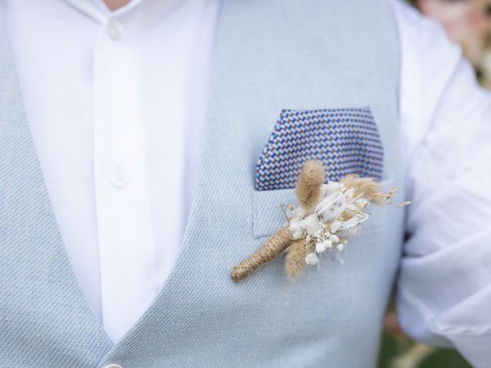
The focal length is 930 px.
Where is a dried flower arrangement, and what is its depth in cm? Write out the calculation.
Position in the image: (317, 220)
Edge pixels: (234, 280), (370, 179)
Size in pixels = sqrt((370 - 234)^2 + (280 - 179)^2) = 169 px
Physical size ≈ 11.8 cm
Distance from the camera = focal length * physical size / size in pixels = 930 * 11.8 / 169 = 64.9 cm
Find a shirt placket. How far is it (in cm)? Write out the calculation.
Position in the image: (121, 179)
Edge pixels: (114, 18), (128, 328)
Size in pixels = sqrt((128 - 114)^2 + (328 - 18)^2) = 310 px
Physical size ≈ 22.6 cm
Distance from the camera = focal length * physical size / size in pixels = 930 * 22.6 / 310 = 67.8 cm
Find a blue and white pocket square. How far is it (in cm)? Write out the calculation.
Position in the image: (321, 144)
Edge pixels: (258, 159), (378, 135)
Size in pixels = sqrt((378 - 258)^2 + (159 - 135)^2) = 122 px
Physical size ≈ 9.0 cm
Distance from the camera = focal length * physical size / size in pixels = 930 * 9.0 / 122 = 68.6 cm
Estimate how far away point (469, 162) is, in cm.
74.0
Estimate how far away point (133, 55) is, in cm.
70.6
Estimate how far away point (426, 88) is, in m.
0.764
